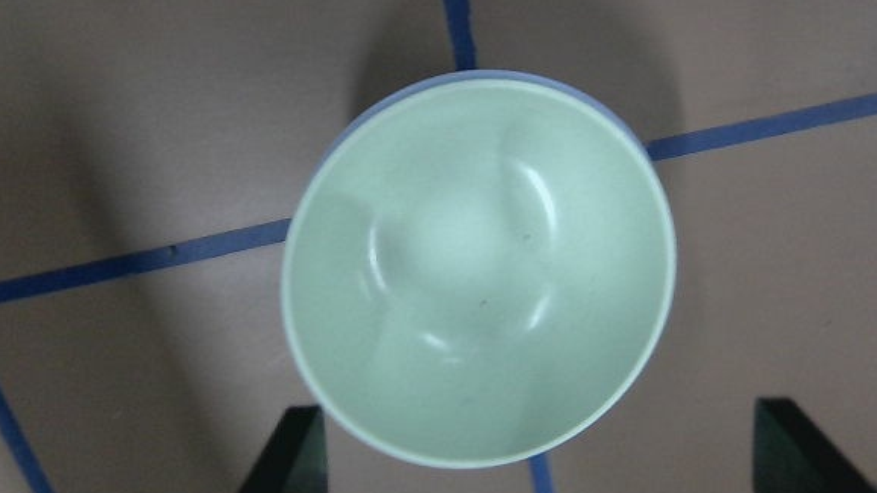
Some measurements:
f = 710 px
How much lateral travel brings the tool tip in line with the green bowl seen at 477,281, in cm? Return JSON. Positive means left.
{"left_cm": 1.5}
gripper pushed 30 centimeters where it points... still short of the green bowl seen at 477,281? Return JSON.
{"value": false}
